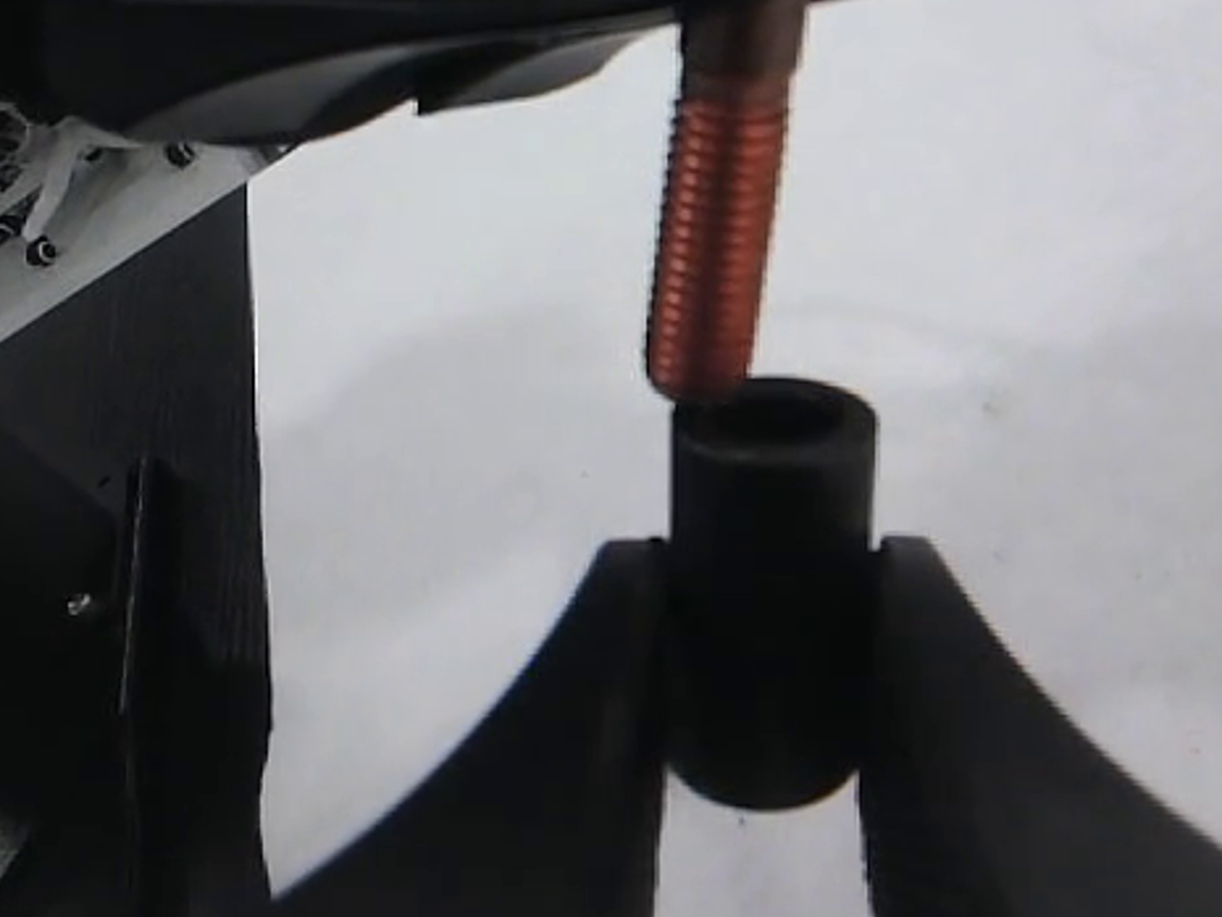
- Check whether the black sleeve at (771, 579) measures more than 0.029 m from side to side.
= No.
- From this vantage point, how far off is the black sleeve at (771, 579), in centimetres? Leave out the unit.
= 10.2
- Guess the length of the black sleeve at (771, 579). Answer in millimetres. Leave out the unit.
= 36
